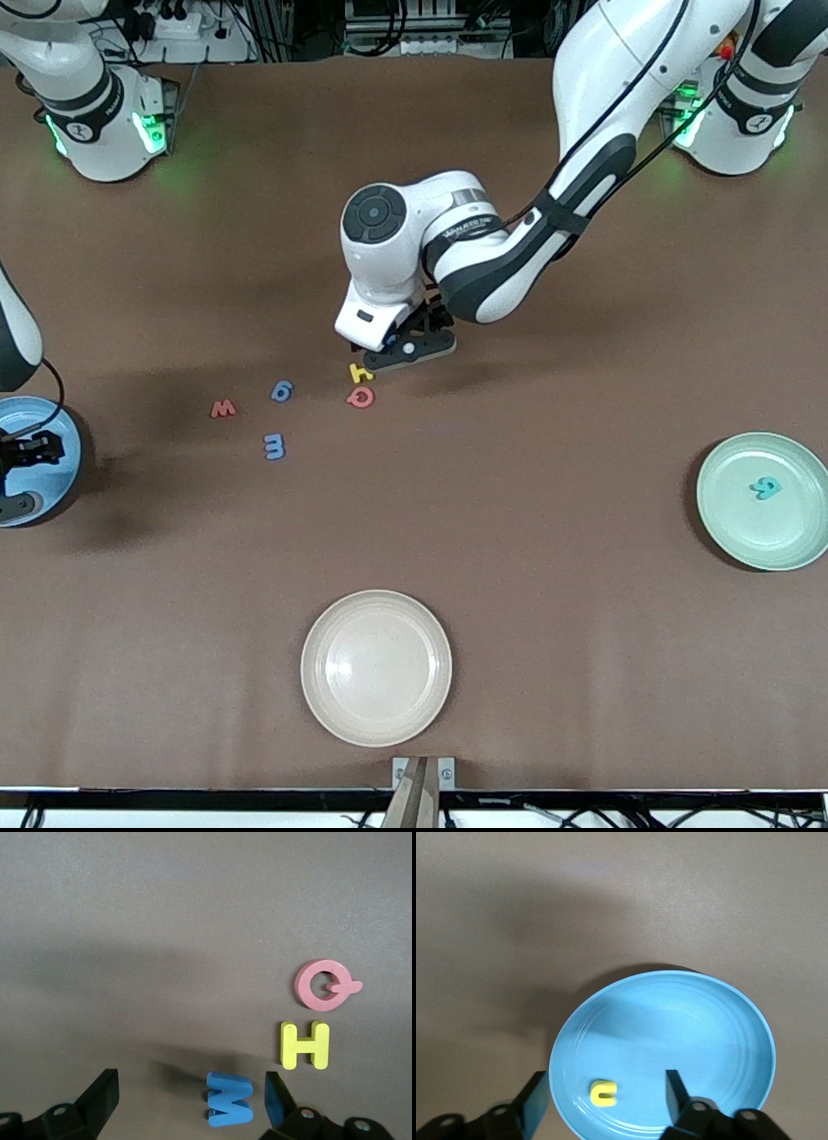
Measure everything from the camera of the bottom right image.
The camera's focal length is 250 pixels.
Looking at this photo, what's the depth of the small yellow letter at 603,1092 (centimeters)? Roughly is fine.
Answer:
Roughly 23 cm from the viewpoint.
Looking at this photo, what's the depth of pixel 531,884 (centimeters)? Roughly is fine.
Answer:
Roughly 19 cm from the viewpoint.
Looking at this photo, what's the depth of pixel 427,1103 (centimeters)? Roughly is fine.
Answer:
Roughly 24 cm from the viewpoint.
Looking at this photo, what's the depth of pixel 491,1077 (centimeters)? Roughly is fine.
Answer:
Roughly 24 cm from the viewpoint.
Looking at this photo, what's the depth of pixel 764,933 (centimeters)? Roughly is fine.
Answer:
Roughly 20 cm from the viewpoint.
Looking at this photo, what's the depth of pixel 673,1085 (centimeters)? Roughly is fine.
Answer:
Roughly 13 cm from the viewpoint.
